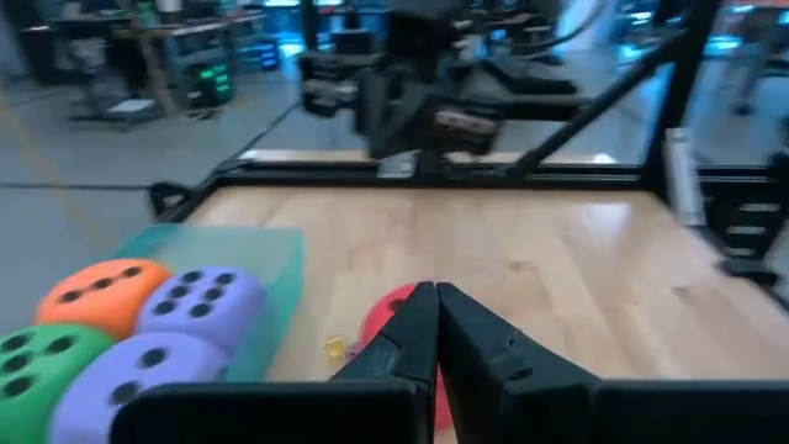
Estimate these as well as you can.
For this image, determine the depth of the translucent green tray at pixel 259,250. Roughly is fine. Tell me briefly.
About 43 cm.
Compute the distance along the gripper's forward axis from the finger tips to the green die at pixel 47,352. Roughly is fine. Tell me briefly.
About 12 cm.
Can you tell how far the orange die at pixel 96,300 is from the camera? Roughly is fine. Tell me briefly.
Approximately 31 cm.
how much sideways and how much vertical for the gripper to target the orange die at pixel 96,300
Roughly is fine. Tell me briefly.
I'd say 24 cm left and 10 cm down.
